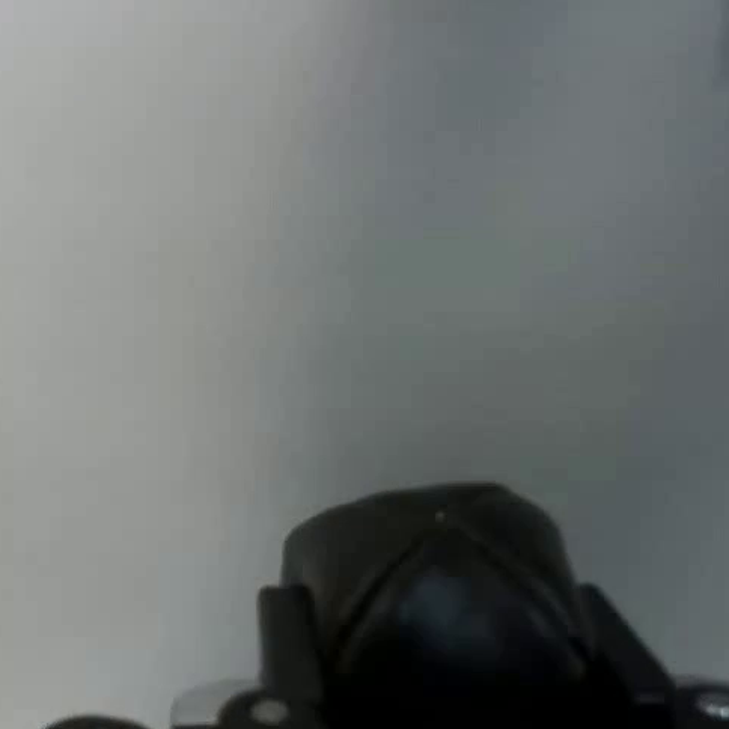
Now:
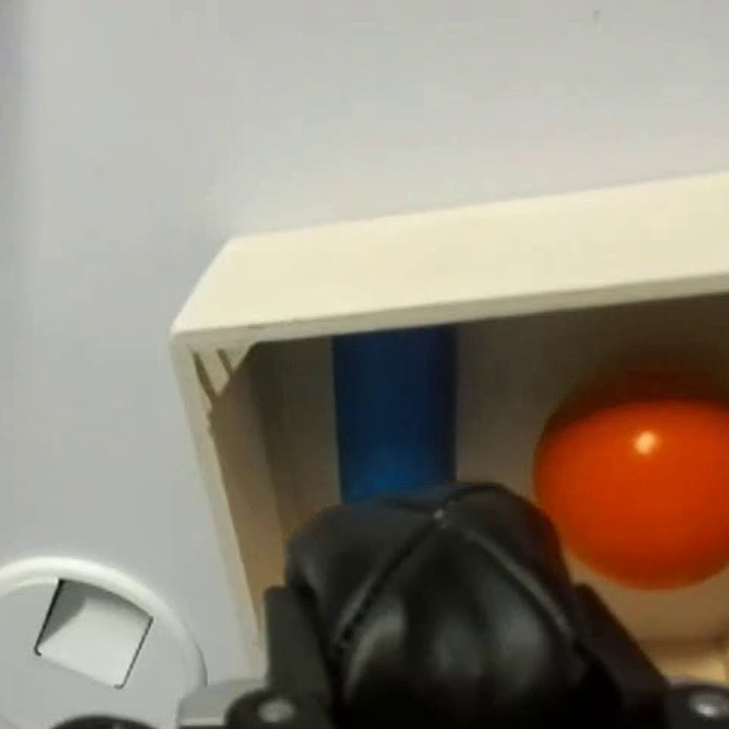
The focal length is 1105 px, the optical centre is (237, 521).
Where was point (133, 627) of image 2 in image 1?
out of view
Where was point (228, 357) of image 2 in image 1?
out of view
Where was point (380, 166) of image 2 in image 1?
out of view
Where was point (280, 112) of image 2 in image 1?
out of view
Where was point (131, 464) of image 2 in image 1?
out of view
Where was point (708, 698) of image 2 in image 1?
on the gripper
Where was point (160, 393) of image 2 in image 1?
out of view
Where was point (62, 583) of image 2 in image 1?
out of view
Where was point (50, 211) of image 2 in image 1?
out of view
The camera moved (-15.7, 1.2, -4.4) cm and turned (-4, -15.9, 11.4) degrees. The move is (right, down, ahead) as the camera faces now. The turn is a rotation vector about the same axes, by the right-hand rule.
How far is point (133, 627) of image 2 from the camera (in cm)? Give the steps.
Same point in image 1: out of view, so can't triangulate
Depth by eye ≈ 35.7 cm
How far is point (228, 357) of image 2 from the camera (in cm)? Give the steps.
Same point in image 1: out of view, so can't triangulate
Depth by eye ≈ 22.4 cm
